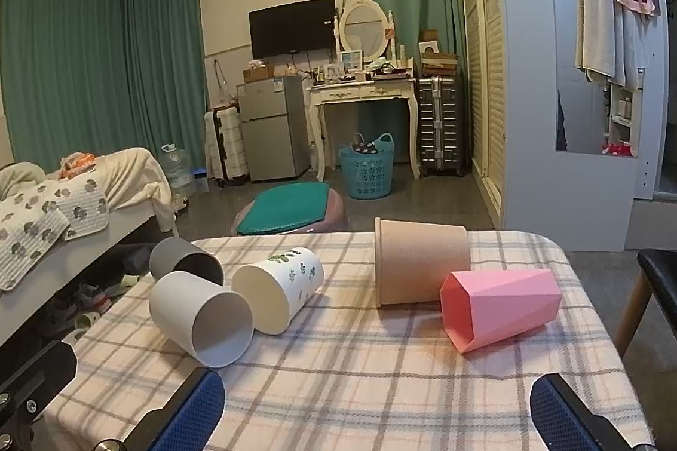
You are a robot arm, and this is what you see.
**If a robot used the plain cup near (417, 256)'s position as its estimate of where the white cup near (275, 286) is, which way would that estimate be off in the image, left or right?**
right

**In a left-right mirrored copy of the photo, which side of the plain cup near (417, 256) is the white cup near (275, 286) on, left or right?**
right

